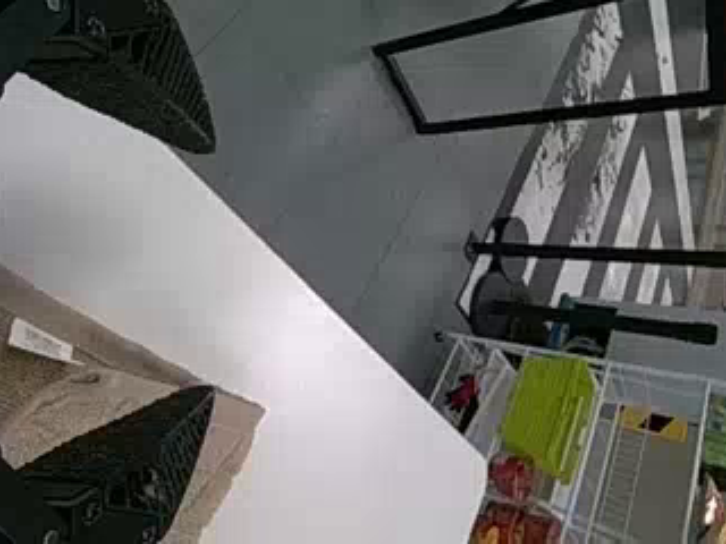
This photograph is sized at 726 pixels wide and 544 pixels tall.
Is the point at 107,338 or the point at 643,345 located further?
the point at 643,345

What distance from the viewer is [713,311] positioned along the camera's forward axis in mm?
2077

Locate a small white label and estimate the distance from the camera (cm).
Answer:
[44, 338], 23.1 cm

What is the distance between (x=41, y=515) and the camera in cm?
9.9

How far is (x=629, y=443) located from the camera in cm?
194.7

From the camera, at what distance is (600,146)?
10.425ft

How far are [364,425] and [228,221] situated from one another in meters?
0.20

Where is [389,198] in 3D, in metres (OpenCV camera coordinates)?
(0.090, -0.247, 1.641)

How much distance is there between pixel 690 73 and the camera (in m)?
5.17

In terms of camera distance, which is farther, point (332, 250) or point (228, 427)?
point (332, 250)

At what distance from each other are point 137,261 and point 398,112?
1.51m

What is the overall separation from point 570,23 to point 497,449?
2.37m

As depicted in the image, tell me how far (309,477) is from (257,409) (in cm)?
9.3

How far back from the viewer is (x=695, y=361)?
2002mm

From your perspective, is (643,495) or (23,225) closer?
(23,225)

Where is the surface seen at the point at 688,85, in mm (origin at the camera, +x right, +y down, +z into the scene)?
(3638, -2099, 5141)

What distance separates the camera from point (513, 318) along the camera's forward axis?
2.23m

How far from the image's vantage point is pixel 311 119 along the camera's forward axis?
1.39 m
